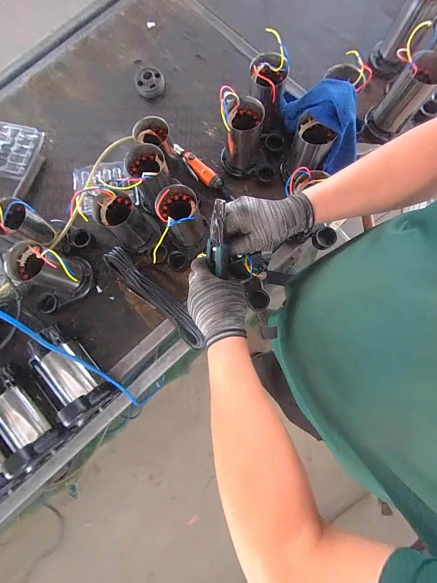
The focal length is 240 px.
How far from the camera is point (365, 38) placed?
2.456 feet

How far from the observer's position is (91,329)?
26.12 inches

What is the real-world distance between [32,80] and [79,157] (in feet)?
1.10

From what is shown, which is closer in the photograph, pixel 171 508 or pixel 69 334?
pixel 69 334

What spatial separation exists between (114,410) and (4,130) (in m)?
0.92

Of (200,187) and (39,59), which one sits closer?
(200,187)

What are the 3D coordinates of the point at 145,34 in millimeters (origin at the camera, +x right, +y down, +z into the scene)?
(-248, -876, 832)

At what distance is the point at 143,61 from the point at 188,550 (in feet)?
7.10

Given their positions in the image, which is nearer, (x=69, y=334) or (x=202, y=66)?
(x=69, y=334)

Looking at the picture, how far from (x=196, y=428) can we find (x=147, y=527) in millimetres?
554

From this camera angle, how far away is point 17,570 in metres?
1.24

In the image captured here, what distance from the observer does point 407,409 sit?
18.6 centimetres

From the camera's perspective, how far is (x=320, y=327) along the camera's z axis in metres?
0.30

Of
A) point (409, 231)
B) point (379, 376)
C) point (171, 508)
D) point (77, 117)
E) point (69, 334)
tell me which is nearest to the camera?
point (379, 376)

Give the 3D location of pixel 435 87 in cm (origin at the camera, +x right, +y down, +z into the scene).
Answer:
(48.2, -45.3, 54.1)

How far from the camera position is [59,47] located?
83.2 centimetres

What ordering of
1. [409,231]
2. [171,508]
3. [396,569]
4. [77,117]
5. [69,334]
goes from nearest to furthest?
[396,569], [409,231], [69,334], [77,117], [171,508]

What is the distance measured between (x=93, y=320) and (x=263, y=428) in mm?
564

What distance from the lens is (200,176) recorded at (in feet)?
2.29

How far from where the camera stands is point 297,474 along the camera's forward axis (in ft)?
0.78

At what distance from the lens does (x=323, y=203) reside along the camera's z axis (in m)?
0.37

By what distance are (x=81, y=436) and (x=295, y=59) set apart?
4.055 feet

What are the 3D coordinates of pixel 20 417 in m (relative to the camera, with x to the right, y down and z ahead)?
(-0.456, 0.290, 0.560)
